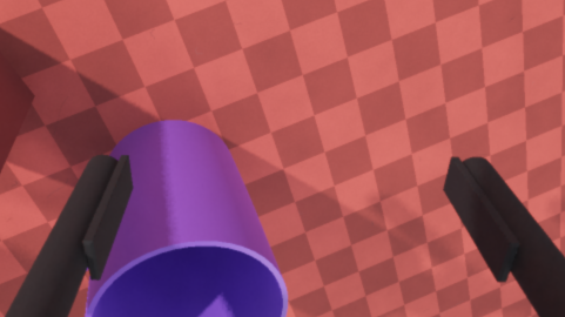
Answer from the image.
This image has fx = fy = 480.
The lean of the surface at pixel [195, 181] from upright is 1°.
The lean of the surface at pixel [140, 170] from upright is 1°.
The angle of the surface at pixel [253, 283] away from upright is 1°.
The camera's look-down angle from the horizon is 55°.
